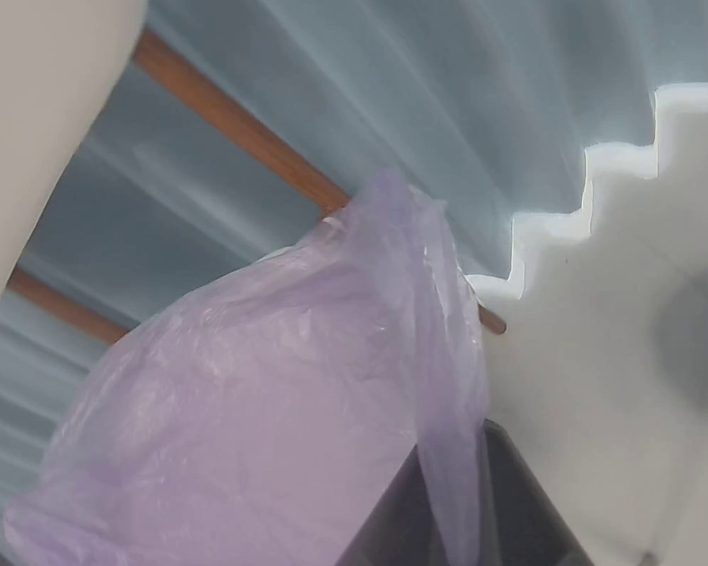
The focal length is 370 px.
* **pixel x=620, y=147 observed depth:** 25 inches
* **pixel x=180, y=228 depth value:** 21 inches
* **camera-to-pixel x=172, y=162 distance:** 18 inches
* **depth reading for pixel x=416, y=12:** 17 inches
* **distance from camera to pixel x=392, y=56:** 18 inches
* **nearest pick (pixel x=679, y=49, pixel x=664, y=527):** pixel x=664, y=527
